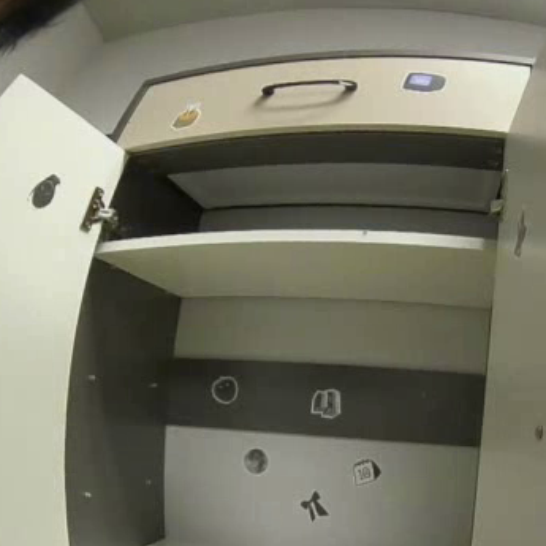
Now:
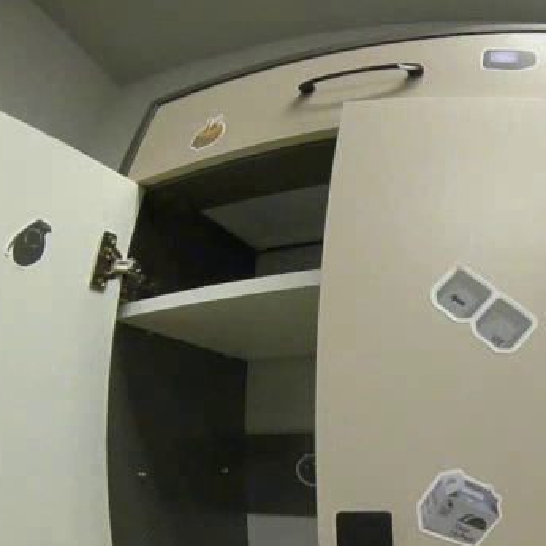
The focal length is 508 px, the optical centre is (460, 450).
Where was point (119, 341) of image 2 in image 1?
[92, 273]
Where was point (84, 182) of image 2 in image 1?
[89, 148]
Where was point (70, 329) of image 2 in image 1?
[63, 266]
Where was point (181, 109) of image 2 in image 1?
[166, 93]
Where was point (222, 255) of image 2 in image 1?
[175, 208]
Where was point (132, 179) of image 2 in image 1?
[121, 146]
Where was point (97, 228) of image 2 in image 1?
[91, 184]
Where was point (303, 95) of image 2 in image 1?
[263, 97]
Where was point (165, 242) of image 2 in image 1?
[136, 197]
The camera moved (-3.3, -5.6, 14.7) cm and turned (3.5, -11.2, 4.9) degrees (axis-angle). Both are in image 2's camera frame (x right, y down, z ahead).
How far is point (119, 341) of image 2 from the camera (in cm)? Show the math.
In image 1: (92, 273)
Lens distortion: too large to triangulate
Depth ≈ 38.5 cm
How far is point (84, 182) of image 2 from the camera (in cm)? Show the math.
In image 1: (89, 148)
Lens distortion: too large to triangulate
Depth ≈ 28.6 cm
